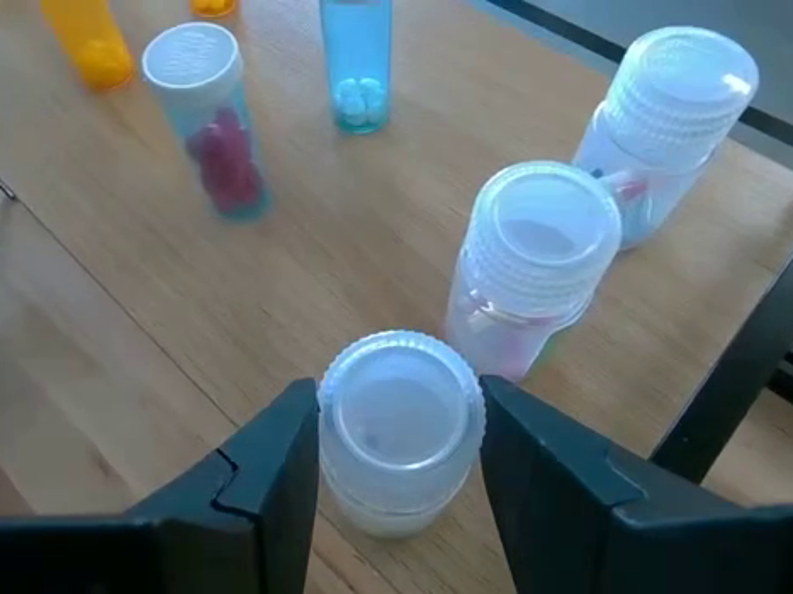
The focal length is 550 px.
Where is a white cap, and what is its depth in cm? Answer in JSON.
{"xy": [194, 67], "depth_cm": 14.3}
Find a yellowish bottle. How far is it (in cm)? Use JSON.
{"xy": [99, 43], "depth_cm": 21.5}
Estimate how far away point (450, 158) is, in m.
0.204
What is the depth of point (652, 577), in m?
0.054
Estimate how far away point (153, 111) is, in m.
0.222
